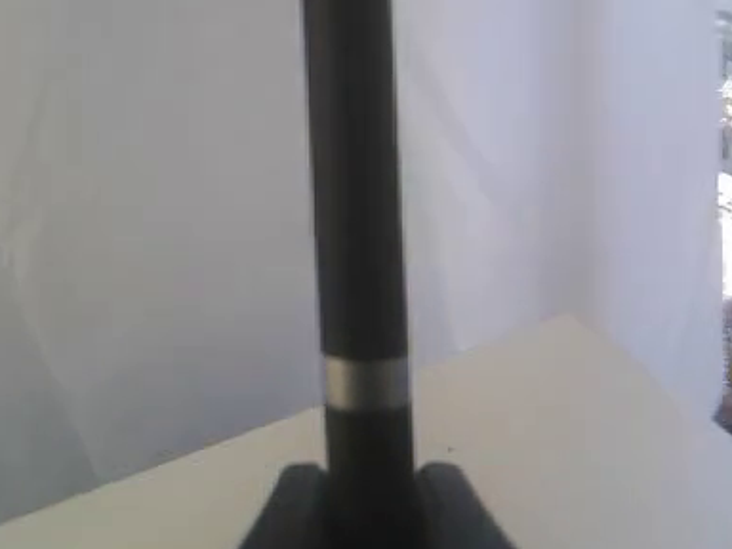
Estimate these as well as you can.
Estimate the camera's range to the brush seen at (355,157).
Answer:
0.096 meters
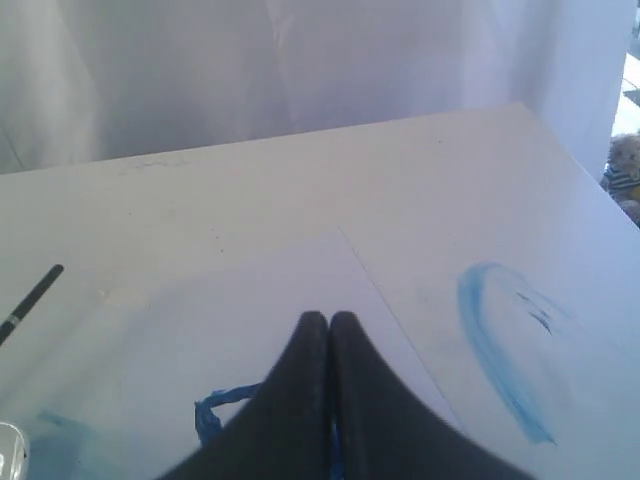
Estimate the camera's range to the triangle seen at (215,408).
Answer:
0.341 meters
